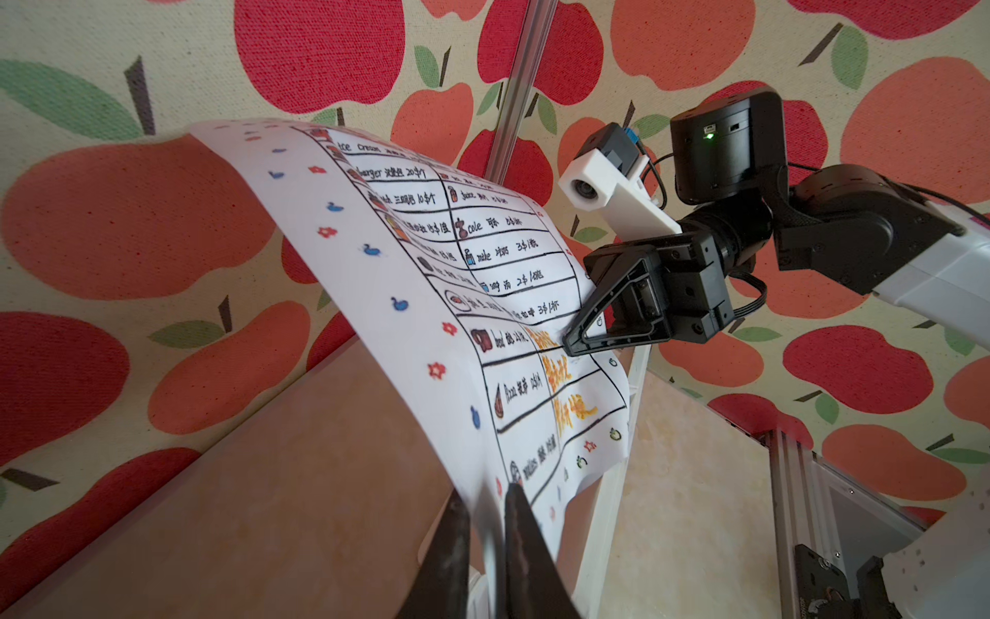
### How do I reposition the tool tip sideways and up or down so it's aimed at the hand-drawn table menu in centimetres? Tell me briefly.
About 0.7 cm to the left and 2.3 cm up.

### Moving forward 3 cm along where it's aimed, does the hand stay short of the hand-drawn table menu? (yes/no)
yes

